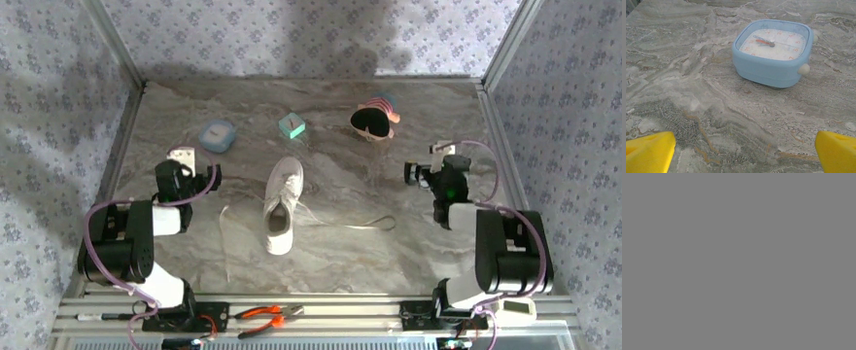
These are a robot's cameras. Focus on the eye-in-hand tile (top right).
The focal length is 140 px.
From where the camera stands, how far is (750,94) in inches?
6.92

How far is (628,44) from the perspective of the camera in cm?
23.2

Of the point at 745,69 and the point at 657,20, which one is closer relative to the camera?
the point at 745,69

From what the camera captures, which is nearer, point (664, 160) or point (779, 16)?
point (664, 160)

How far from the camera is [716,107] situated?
6.52 inches

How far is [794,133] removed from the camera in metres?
0.149

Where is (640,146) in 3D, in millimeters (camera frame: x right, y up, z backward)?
(-52, -31, -71)

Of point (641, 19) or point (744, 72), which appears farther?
point (641, 19)

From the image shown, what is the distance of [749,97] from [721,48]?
0.326ft

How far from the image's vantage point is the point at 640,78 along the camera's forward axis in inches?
7.49

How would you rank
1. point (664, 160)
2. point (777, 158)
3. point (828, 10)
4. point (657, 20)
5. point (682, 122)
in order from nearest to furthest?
1. point (664, 160)
2. point (777, 158)
3. point (682, 122)
4. point (657, 20)
5. point (828, 10)

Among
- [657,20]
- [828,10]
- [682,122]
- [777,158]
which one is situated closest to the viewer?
[777,158]

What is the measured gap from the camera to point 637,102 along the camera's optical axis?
0.169m

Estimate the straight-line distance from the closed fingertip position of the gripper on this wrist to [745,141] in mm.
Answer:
55

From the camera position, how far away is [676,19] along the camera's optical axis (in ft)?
0.900

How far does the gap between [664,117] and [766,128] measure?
0.115 metres

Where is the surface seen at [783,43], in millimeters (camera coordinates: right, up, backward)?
(50, 54, -175)

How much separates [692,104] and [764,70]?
93mm

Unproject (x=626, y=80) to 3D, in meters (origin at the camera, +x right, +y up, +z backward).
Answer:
(-0.156, 0.008, -0.188)

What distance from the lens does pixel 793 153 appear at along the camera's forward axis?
0.138 metres

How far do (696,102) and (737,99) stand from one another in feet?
0.164

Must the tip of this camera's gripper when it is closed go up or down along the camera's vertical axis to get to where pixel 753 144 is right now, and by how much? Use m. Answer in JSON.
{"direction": "down", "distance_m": 0.023}

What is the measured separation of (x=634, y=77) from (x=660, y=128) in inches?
3.62

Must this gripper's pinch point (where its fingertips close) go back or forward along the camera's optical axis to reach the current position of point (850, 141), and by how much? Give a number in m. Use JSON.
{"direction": "back", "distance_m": 0.019}

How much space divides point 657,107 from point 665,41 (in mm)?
125

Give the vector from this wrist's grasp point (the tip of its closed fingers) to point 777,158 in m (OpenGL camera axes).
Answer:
(0.032, -0.034, -0.042)

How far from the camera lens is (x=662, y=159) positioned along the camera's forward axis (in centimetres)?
8.1
